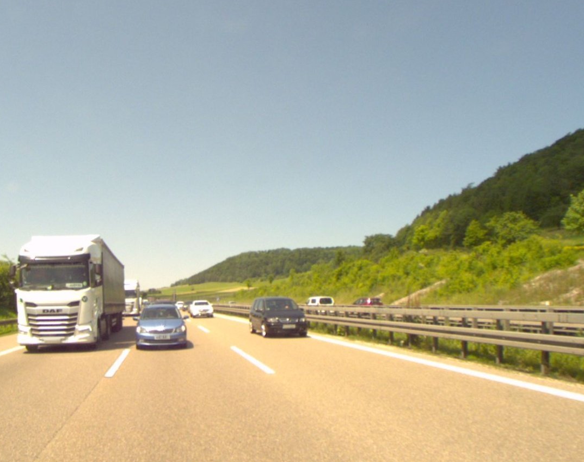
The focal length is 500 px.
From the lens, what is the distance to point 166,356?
1431 centimetres

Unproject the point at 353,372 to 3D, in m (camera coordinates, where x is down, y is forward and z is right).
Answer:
(3.13, 11.22, 1.22)

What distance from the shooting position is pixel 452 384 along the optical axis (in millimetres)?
9680

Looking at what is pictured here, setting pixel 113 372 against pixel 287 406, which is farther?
pixel 113 372

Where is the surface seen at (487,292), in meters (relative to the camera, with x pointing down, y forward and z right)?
(6.40, 53.99, 17.72)

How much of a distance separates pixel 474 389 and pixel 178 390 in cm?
511

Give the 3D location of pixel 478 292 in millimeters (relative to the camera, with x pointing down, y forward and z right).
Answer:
(6565, 55106, 17322)

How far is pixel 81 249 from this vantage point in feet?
48.5

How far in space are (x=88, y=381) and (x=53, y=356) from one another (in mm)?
5651

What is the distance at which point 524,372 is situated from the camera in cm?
1166

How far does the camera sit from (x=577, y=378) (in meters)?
10.5

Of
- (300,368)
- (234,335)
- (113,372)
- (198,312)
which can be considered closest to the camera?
(113,372)

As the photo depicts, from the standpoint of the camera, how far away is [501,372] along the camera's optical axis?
1175cm

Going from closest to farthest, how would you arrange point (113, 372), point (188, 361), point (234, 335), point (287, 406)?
point (287, 406)
point (113, 372)
point (188, 361)
point (234, 335)

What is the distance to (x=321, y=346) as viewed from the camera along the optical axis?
671 inches

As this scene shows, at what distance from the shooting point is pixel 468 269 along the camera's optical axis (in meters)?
68.3

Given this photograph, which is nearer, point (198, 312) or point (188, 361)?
point (188, 361)

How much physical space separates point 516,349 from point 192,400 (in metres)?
6.84

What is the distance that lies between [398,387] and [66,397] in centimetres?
603

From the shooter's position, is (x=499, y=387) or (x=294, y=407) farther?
(x=499, y=387)

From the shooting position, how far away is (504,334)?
12.4 metres

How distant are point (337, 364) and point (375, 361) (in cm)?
110

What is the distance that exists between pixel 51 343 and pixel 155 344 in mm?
3231
